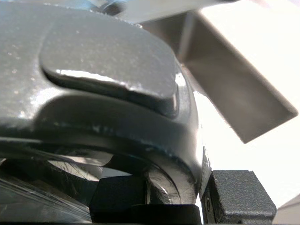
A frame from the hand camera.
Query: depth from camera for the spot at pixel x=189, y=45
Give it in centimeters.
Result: approx. 61.3 centimeters
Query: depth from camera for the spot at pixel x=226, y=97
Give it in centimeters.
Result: approx. 56.5 centimeters
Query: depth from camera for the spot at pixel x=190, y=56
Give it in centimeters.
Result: approx. 62.3 centimeters
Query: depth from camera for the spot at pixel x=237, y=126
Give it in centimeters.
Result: approx. 55.9 centimeters
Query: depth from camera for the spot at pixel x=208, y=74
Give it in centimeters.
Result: approx. 59.1 centimeters
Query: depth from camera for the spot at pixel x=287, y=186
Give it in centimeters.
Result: approx. 36.9 centimeters
